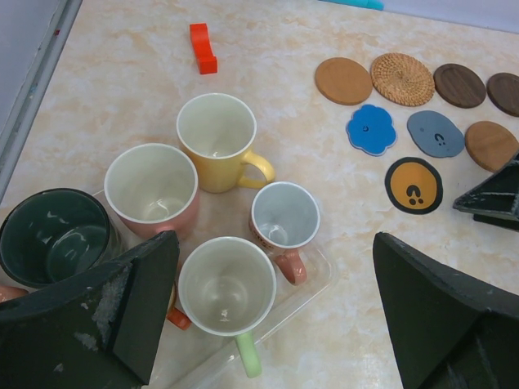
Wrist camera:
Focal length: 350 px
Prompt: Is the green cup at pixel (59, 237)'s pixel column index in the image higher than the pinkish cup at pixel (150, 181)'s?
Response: no

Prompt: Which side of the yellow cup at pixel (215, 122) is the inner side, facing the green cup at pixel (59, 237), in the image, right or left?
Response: left

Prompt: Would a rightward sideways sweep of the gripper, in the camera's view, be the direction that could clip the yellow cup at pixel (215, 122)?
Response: no

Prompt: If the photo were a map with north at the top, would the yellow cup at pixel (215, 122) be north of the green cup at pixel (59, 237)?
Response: yes

